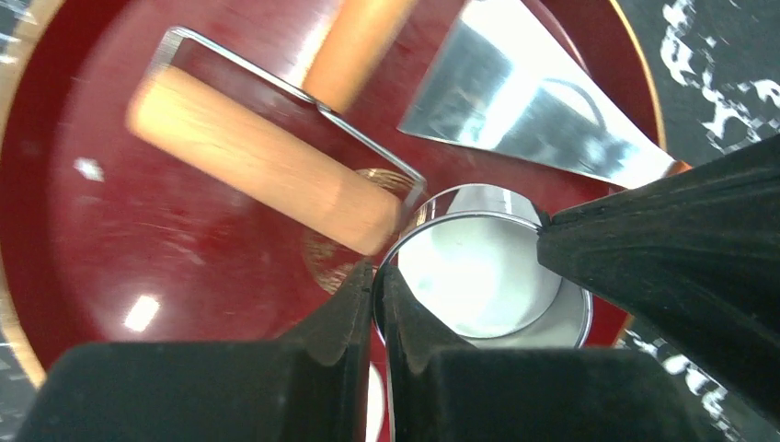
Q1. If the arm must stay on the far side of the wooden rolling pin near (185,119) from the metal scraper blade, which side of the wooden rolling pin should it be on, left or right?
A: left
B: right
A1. A: left

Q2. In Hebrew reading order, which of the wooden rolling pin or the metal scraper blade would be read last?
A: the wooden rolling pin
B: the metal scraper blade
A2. A: the wooden rolling pin

